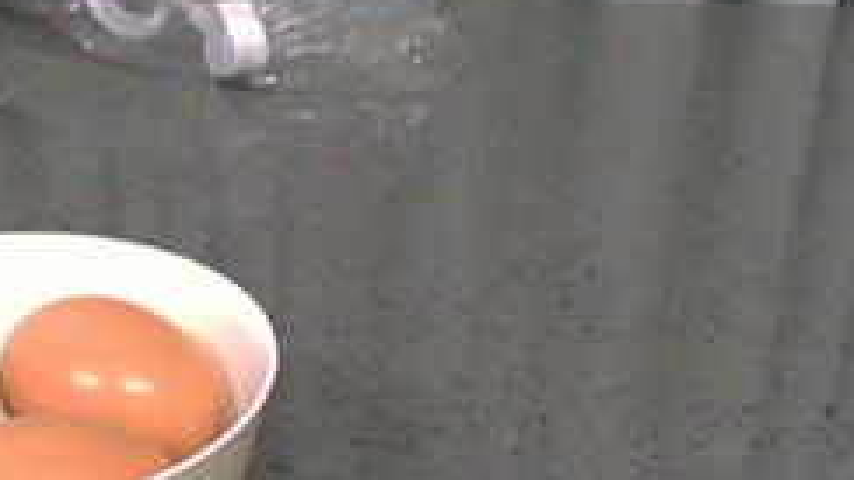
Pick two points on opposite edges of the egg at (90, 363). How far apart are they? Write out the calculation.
Actual size ~ 5.4 cm
Endpoints: (7, 340), (229, 403)
Size in pixels = sqrt((229 - 7)**2 + (403 - 340)**2) = 231 px
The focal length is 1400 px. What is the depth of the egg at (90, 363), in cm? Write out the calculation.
Depth = focal length * actual size / size in pixels = 1400 * 5.4 / 231 = 32.7 cm
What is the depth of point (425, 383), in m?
0.380
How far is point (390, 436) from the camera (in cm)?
35.7
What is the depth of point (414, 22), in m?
0.594
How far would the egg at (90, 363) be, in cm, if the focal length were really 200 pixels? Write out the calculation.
Depth = focal length * actual size / size in pixels = 200 * 5.4 / 231 = 4.7 cm
